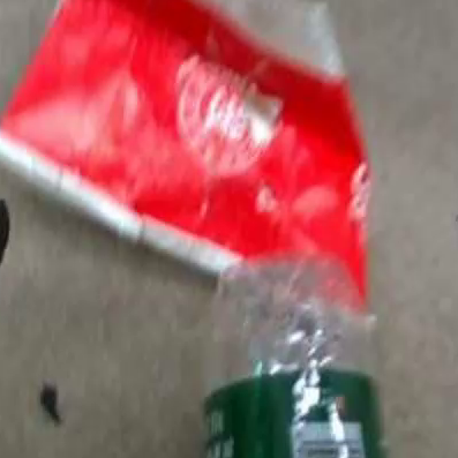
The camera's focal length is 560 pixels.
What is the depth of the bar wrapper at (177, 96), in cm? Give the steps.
True size ~ 16.1 cm
Edges: (48, 30), (367, 195)
Size in the image = sqrt((367 - 48)**2 + (195 - 30)**2) = 359 px
Distance = focal length * true size / size in the image = 560 * 16.1 / 359 = 25.1 cm
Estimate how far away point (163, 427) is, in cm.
22.3
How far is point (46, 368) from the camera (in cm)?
22.2
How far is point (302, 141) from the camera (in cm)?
26.7
